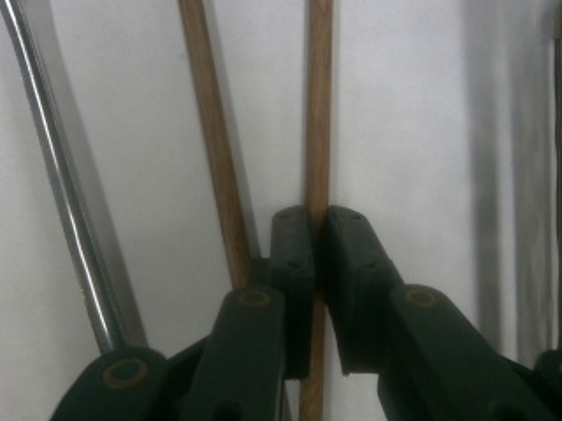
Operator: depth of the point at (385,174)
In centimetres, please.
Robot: 10.8
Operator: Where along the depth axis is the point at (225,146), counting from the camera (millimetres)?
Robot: 104
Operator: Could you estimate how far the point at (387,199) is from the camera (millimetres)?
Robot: 109
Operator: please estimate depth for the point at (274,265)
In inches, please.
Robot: 2.8
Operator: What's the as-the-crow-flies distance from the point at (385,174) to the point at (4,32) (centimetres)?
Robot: 10.9
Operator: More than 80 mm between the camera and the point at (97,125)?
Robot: Yes
